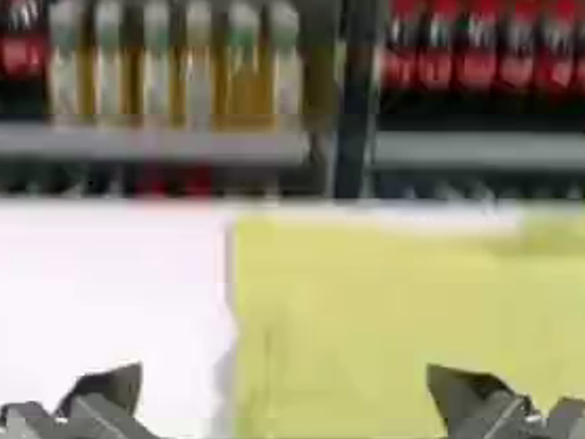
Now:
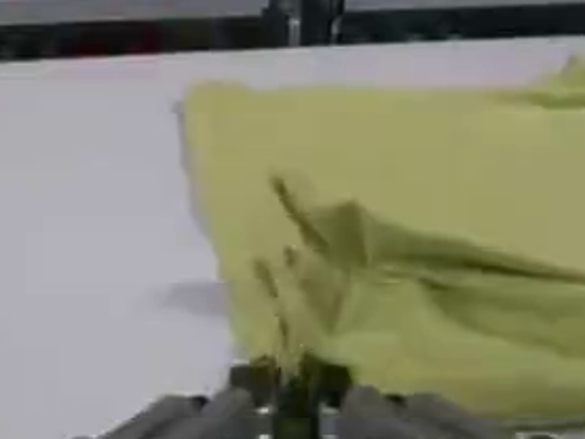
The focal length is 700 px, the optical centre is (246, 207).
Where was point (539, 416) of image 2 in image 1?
out of view
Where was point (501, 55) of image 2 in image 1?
[485, 221]
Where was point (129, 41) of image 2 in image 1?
[186, 173]
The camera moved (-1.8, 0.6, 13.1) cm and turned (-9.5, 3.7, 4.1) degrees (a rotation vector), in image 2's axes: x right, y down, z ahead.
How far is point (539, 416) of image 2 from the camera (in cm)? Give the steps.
Match in image 1: out of view, so can't triangulate
Depth ≈ 22.3 cm
